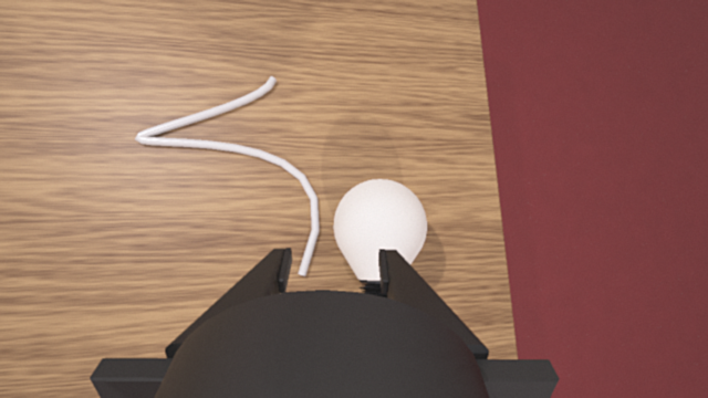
(1) farther from camera: the spot at <516, 86> or the bulb at <378, 227>? Answer in a sentence.
Solution: Depth comparison of the spot at <516, 86> and the bulb at <378, 227>: the farther is the spot at <516, 86>.
(2) The spot at <133, 187> is how far from the camera? A rough figure will do. Answer in a sentence.
Solution: The distance between the lens and the spot at <133, 187> is 24cm.
(3) Assess if the spot at <482, 18> is at a larger distance from the camera than the spot at <261, 192>. (Y/N)
Solution: Y
(4) ok so the spot at <643, 87> and the spot at <162, 226>, which one is further away from the camera in this shot
Answer in a sentence.
Solution: Between the spot at <643, 87> and the spot at <162, 226>, the more distant from the lens is the spot at <643, 87>.
(5) If I'm looking through this camera, how far away is the spot at <666, 133>? A rough figure will do. Answer in a sentence.
Solution: From the viewpoint of this photo, the spot at <666, 133> is 151cm away.
(6) Find the real distance, not the image one, between the spot at <133, 187> and the bulb at <378, 227>. A rough figure will do. Answer in a sentence.
Solution: From the spot at <133, 187> to the bulb at <378, 227> it is 16cm.
